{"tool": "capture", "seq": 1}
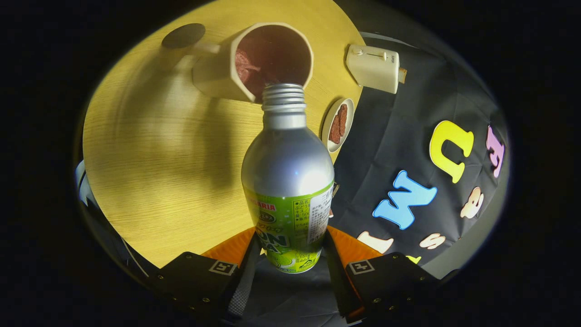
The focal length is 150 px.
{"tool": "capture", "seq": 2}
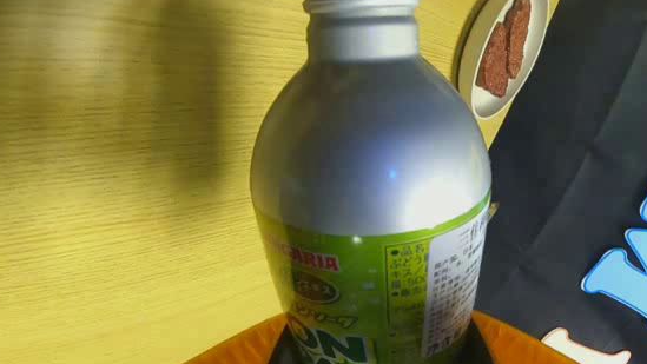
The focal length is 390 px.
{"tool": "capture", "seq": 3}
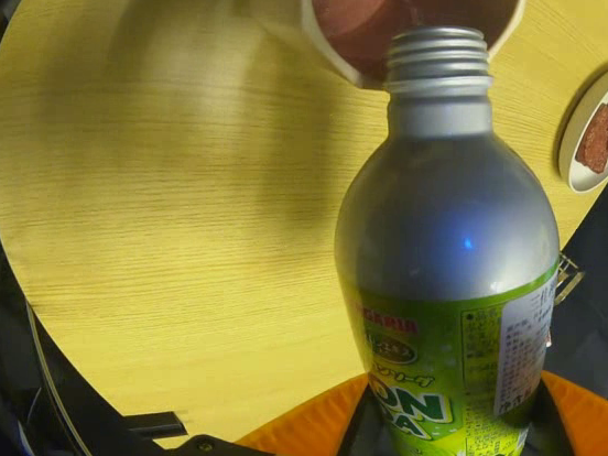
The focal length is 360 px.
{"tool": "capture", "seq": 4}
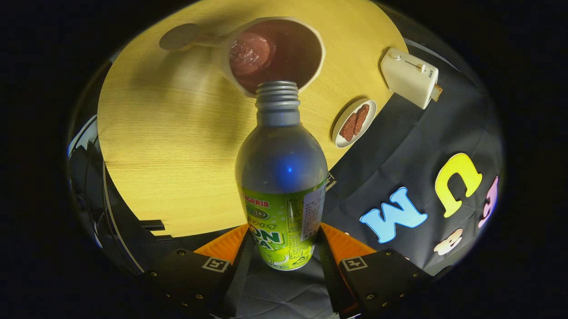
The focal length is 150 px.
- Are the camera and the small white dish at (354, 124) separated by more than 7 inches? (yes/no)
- yes
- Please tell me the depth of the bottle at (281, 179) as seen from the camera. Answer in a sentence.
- Measured from the camera, the bottle at (281, 179) is 3.0 inches away.
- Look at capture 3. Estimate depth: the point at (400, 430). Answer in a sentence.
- The camera's distance to the point at (400, 430) comes out to 4.3 inches.
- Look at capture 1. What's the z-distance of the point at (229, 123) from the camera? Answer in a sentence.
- The range from the camera to the point at (229, 123) is 8.1 inches.
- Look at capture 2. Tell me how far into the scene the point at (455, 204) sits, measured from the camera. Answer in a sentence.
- Along the camera's viewing axis, the point at (455, 204) is 3.2 inches out.
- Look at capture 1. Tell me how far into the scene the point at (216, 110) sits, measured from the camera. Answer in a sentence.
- The camera sees the point at (216, 110) at a depth of 7.0 inches.
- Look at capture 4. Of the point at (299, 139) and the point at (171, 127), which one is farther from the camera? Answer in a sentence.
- Of the point at (171, 127) and the point at (299, 139), the camera is farther from the point at (171, 127).
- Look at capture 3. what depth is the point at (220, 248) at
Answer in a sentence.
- Looking through the camera, the point at (220, 248) is about 10.8 inches away.
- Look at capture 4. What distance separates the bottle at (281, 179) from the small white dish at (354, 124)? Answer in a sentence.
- Measured in 3D, the distance from the bottle at (281, 179) to the small white dish at (354, 124) is 16.4 inches.
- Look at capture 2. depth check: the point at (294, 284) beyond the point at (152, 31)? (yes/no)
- no
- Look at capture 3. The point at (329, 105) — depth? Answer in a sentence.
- The point at (329, 105) has a depth from the camera of 9.1 inches.
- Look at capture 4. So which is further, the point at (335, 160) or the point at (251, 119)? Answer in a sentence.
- From the camera's viewpoint, the farther of the point at (335, 160) and the point at (251, 119) is the point at (335, 160).
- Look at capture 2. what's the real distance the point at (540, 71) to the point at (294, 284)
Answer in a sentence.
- distance from the point at (540, 71) to the point at (294, 284) is roughly 27.7 inches
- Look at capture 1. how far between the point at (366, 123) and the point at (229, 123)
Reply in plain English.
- Straight-line distance, the point at (366, 123) to the point at (229, 123): 25.3 inches.
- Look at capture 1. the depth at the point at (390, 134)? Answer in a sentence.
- The camera sees the point at (390, 134) at a depth of 22.9 inches.
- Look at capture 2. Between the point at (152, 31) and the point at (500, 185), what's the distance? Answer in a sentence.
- The point at (500, 185) lies at a distance from the point at (152, 31) of about 27.5 inches.
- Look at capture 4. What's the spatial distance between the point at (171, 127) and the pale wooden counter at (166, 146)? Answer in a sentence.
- The Euclidean distance from the point at (171, 127) to the pale wooden counter at (166, 146) measures 1.6 inches.
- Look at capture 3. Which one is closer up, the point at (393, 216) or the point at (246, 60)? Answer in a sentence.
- Of the point at (393, 216) and the point at (246, 60), the one in front from the camera's view is the point at (393, 216).
